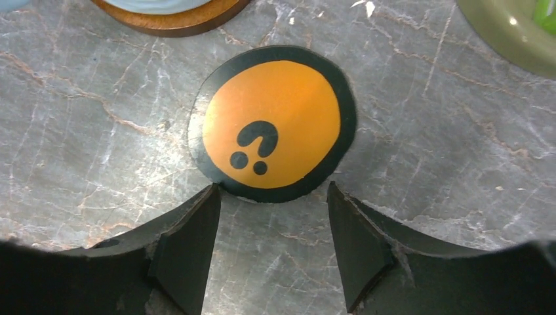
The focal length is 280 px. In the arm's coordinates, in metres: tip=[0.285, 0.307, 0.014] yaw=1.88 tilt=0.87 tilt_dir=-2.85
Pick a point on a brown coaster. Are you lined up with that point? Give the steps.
Brown coaster: pixel (191, 22)
Spot straight below the gripper: (273, 189)
Gap right in the picture ≈ -0.041 m
Gap up in the picture ≈ 0.085 m
Picture right, in the arm's axes = (cos(yaw), sin(yaw)) = (cos(1.88), sin(1.88)) = (-0.304, 0.953)
Picture up, in the arm's axes = (-sin(yaw), cos(yaw)) = (-0.953, -0.304)
Move = gap right * picture right + gap up * picture up = -0.041 * (-0.304, 0.953) + 0.085 * (-0.953, -0.304) = (-0.069, -0.065) m
Target = tip + move = (0.285, 0.307) + (-0.069, -0.065) = (0.216, 0.242) m
Length of the move = sqrt((-0.069)^2 + (-0.065)^2) = 0.095 m
Lined up (within 0.02 m)? 0.095 >= 0.02, so no
